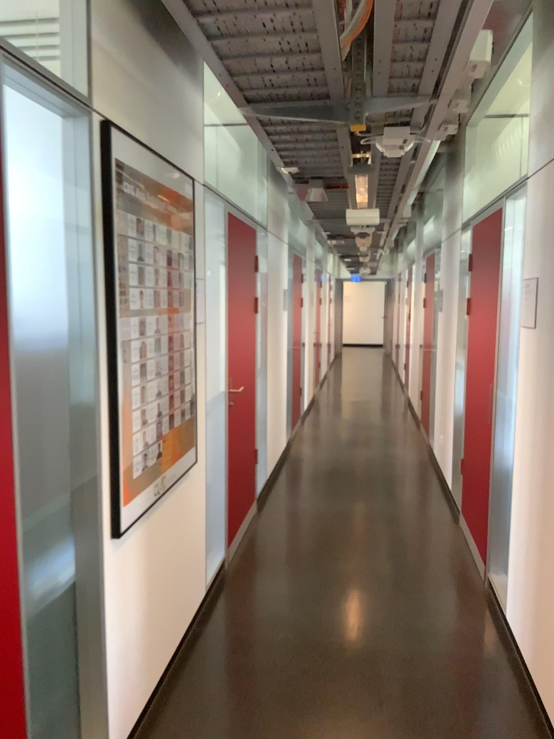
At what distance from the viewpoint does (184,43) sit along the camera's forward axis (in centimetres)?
258

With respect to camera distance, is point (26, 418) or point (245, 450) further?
point (245, 450)

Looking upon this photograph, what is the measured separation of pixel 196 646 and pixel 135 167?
6.91 ft

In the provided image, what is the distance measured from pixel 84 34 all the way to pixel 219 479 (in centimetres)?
236

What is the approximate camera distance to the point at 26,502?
1615 millimetres

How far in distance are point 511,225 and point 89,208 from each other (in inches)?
90.3

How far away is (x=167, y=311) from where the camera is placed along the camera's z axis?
2424 mm

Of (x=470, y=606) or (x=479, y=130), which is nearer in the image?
(x=470, y=606)

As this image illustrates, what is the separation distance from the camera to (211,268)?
10.4ft

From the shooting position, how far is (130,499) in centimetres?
213

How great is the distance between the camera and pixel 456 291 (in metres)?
4.55

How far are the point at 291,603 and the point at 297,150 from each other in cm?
231

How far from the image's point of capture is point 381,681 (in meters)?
2.61

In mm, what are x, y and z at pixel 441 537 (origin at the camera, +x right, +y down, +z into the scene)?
(1108, 1174, 4148)

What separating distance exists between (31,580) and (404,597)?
2282 mm

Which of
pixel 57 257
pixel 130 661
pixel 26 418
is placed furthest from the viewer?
pixel 130 661

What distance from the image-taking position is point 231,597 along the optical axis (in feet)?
10.9

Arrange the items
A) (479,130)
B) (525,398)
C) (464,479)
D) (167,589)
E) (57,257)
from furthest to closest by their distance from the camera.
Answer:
1. (464,479)
2. (479,130)
3. (525,398)
4. (167,589)
5. (57,257)

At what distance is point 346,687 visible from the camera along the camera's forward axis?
2.57 m

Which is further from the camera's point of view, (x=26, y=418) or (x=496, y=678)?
(x=496, y=678)

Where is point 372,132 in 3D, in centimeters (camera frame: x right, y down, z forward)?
(40, -96, 260)

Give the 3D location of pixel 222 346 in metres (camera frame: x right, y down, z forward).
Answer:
(-0.31, -0.09, 3.60)

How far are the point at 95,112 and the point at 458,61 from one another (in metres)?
1.09
